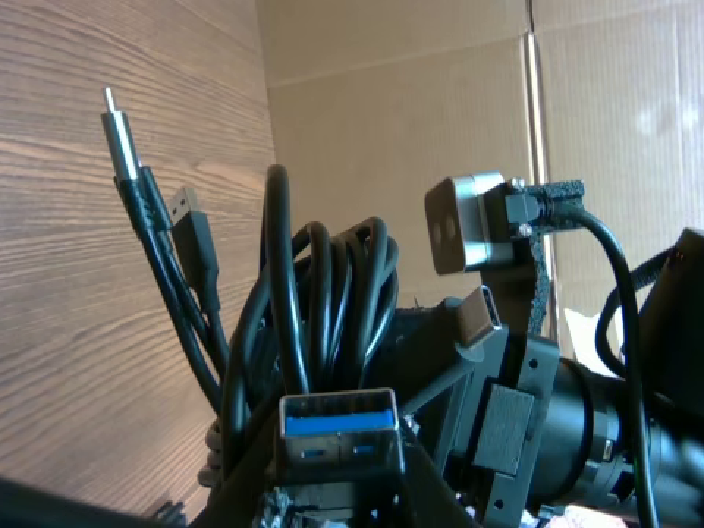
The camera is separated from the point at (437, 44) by 75.6cm.
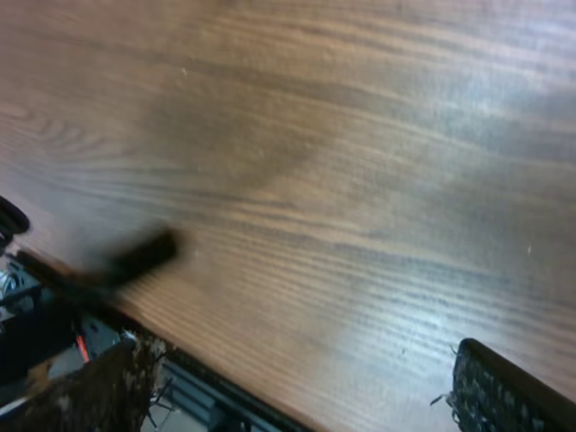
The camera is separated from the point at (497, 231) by 22.8cm.
